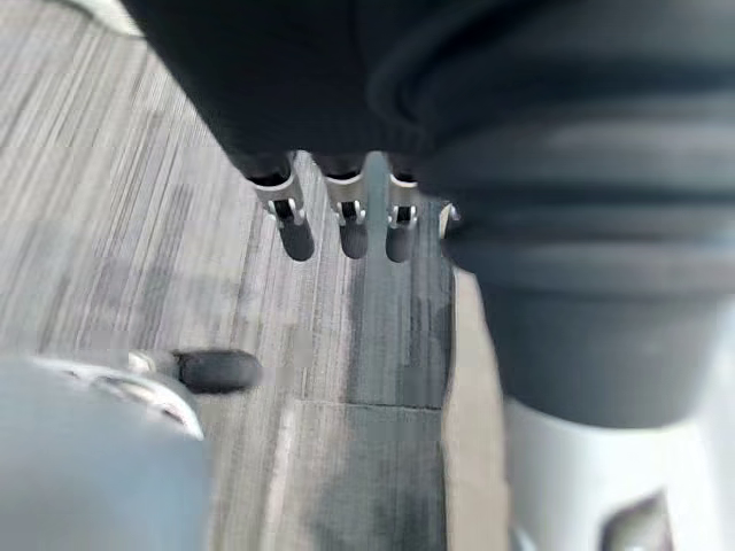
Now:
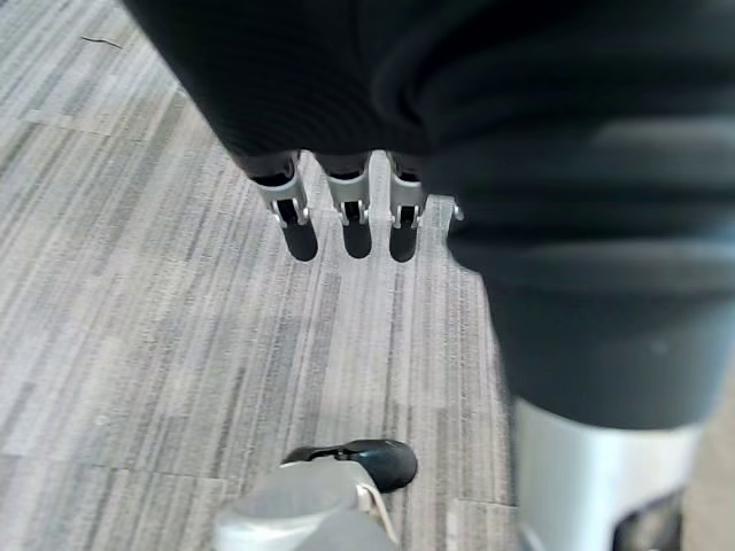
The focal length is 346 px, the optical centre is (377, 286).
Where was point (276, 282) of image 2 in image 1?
[114, 188]
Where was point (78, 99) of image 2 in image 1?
out of view
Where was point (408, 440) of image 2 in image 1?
[255, 351]
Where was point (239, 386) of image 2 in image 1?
[64, 295]
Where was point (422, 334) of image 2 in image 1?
[280, 254]
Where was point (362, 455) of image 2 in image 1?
[200, 361]
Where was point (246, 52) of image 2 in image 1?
on the gripper
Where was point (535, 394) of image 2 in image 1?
on the gripper
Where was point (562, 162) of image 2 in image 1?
on the gripper
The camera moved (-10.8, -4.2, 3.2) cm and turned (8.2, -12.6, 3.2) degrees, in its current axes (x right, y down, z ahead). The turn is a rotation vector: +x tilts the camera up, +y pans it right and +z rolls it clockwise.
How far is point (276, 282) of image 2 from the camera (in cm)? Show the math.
In image 1: (114, 188)
Lens distortion: small
Without the rotation = (114, 188) rotated by (-8.2, 12.6, -3.2) degrees = (220, 259)
Shift in x = 220 − 276 = -56 px
Pixels from centre = 220 − 377 = -157 px
Depth = (focal length × move right − pixels from centre × move ahead) ÷ shift = (346 × (-10.8) − (-157) × 3.2) ÷ (-56) = (-3736.8 − (-502.4)) ÷ (-56) = -3234.4 ÷ (-56) = 57.8 cm
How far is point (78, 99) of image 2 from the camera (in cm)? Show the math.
In image 1: out of view, so can't triangulate
Depth ≈ 68.4 cm
